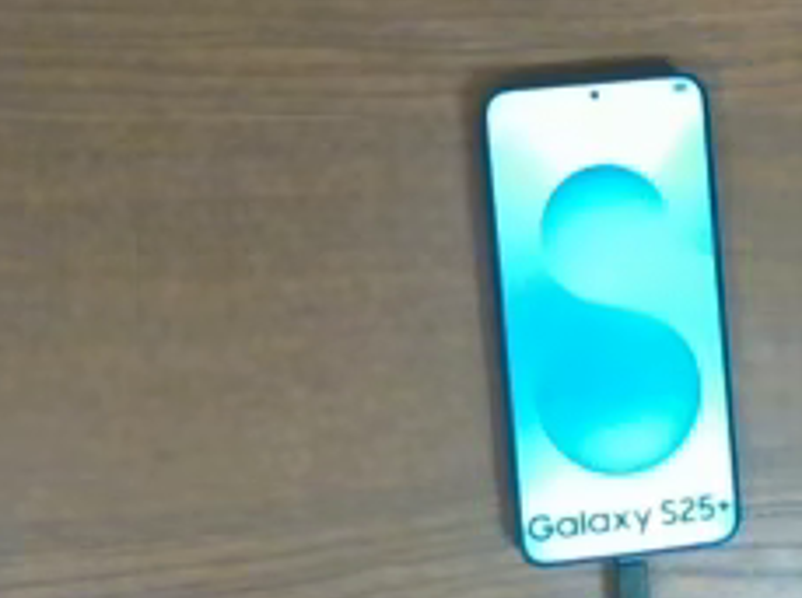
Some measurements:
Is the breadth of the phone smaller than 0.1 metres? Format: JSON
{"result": true}
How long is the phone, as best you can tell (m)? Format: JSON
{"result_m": 0.158}
